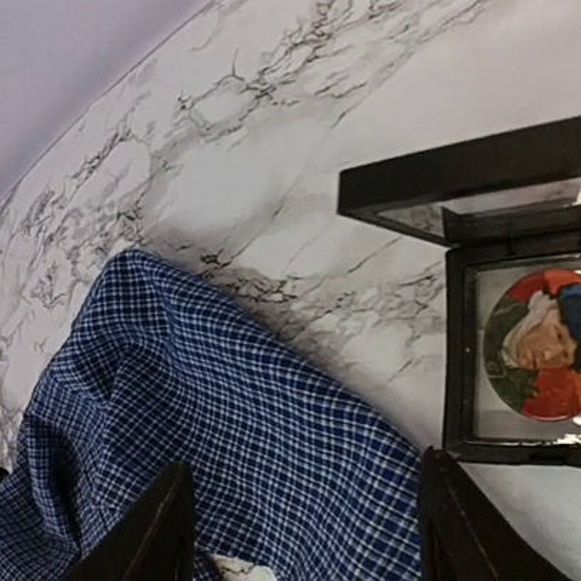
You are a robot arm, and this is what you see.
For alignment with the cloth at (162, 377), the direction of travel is left.
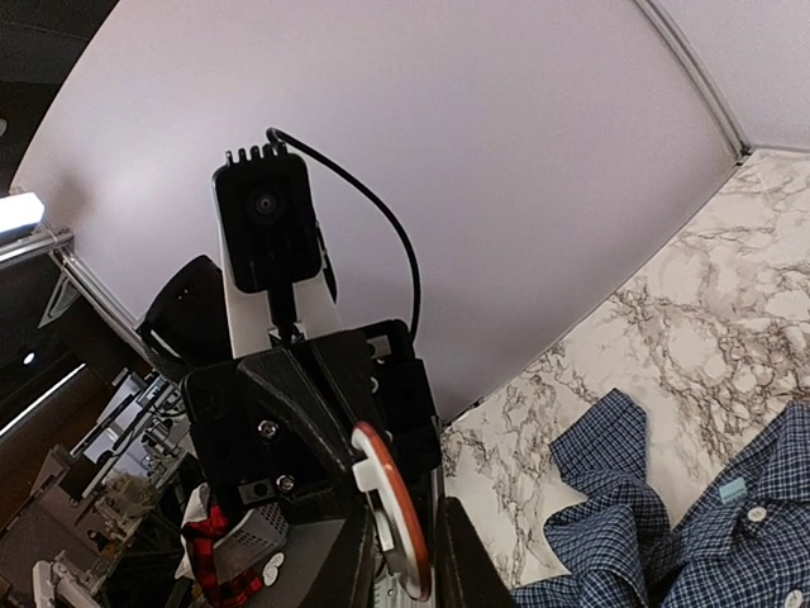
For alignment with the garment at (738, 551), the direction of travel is right.
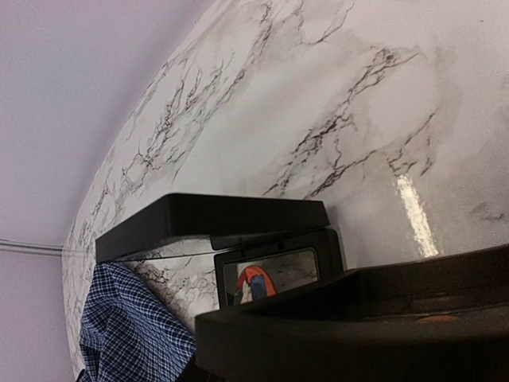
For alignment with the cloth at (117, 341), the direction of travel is left.
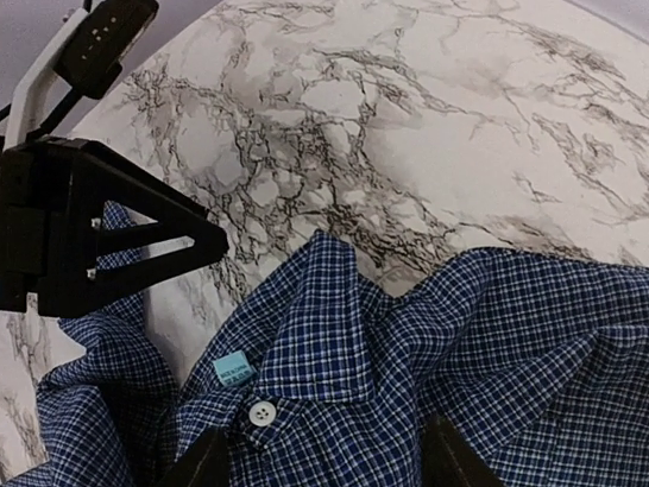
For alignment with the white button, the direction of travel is left.
